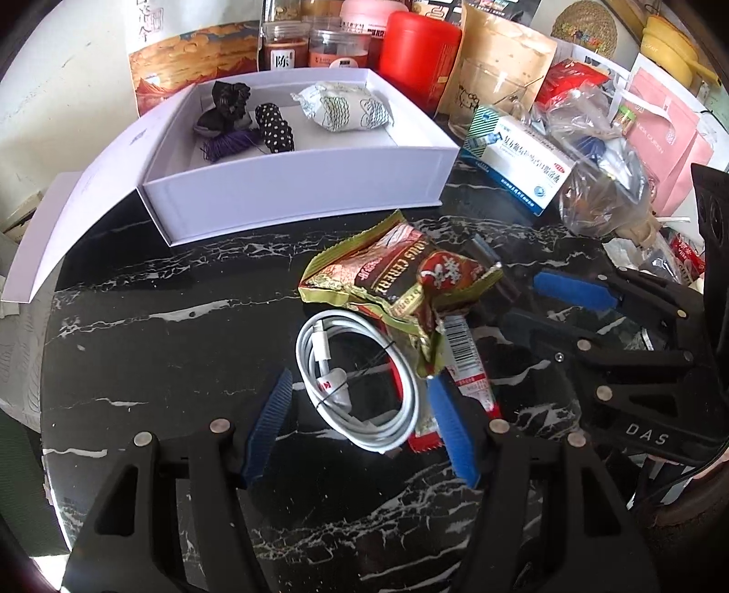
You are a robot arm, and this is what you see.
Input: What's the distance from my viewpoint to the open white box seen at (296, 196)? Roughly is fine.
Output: 182 millimetres
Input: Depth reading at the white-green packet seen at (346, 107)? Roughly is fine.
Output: 243 millimetres
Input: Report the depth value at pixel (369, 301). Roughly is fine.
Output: 124 millimetres
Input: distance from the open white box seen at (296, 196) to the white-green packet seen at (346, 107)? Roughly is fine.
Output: 141 millimetres
